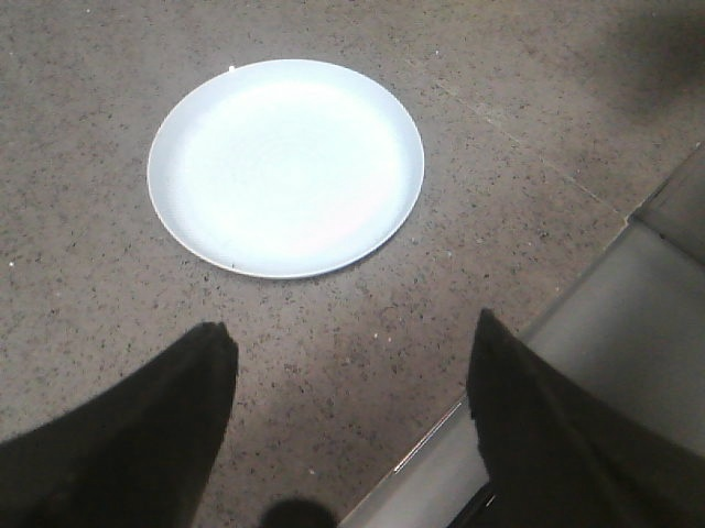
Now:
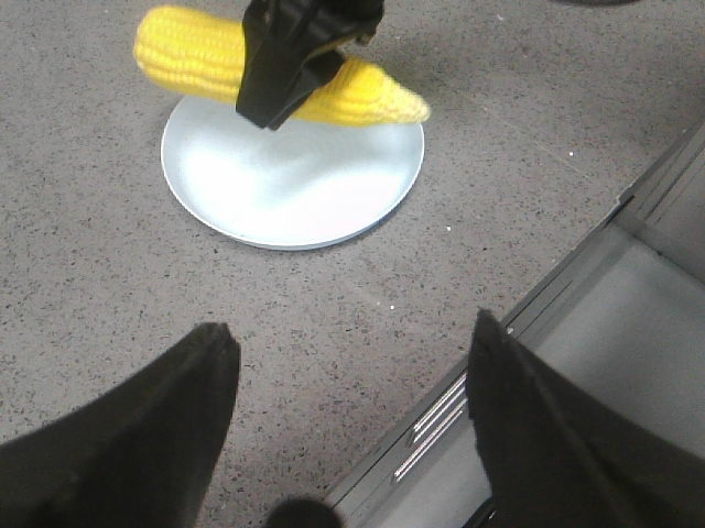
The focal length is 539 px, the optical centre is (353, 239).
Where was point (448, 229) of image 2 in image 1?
[449, 254]
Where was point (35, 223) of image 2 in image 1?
[18, 250]
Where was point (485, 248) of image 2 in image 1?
[487, 274]
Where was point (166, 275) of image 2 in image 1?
[155, 306]
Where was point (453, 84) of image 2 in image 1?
[455, 92]
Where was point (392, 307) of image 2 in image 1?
[390, 339]
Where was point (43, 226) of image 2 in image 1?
[26, 252]
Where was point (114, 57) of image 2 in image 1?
[98, 63]
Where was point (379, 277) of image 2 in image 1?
[376, 307]
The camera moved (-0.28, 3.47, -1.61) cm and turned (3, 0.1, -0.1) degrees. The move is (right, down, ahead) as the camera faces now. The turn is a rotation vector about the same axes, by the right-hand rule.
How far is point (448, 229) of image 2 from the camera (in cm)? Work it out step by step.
In image 1: (449, 254)
Lens distortion: small
Corrected for the turn = (449, 254) rotated by (-3, -0.1, 0.1) degrees = (448, 282)
Disparity in y = 282 - 229 = 53 px
Pixels from centre = 282 - 239 = 43 px
Depth = (focal length × move down - pixels from centre × move ahead) / disparity = (539 × 3.47 - 43 × (-1.61)) / 53 = (1870.33 - (-69.23)) / 53 = 1939.56 / 53 = 36.6 cm
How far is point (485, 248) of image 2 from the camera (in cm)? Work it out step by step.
In image 1: (487, 274)
Lens distortion: small
Corrected for the turn = (487, 274) rotated by (-3, -0.1, 0.1) degrees = (487, 303)
Disparity in y = 303 - 248 = 55 px
Pixels from centre = 303 - 239 = 64 px
Depth = (focal length × move down - pixels from centre × move ahead) / disparity = (539 × 3.47 - 64 × (-1.61)) / 55 = (1870.33 - (-103.04)) / 55 = 1973.37 / 55 = 35.9 cm
